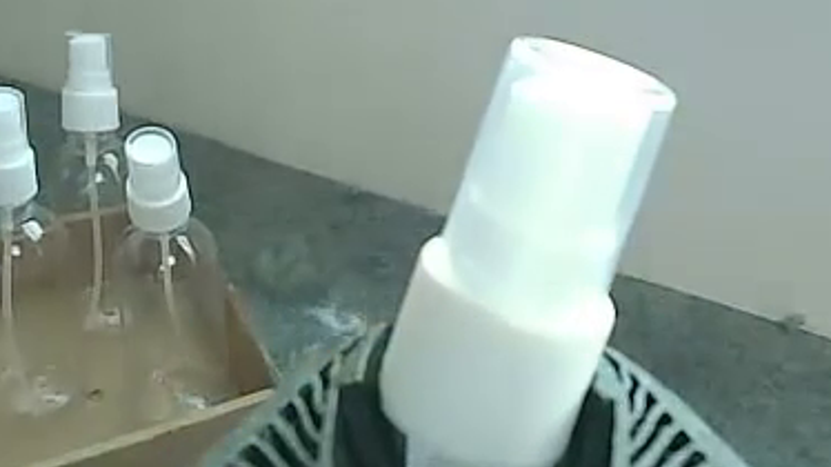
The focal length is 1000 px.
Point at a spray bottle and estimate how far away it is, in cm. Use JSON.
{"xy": [505, 319], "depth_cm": 10.3}
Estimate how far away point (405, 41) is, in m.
0.538
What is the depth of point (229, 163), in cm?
60.3
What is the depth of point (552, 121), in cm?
9.8
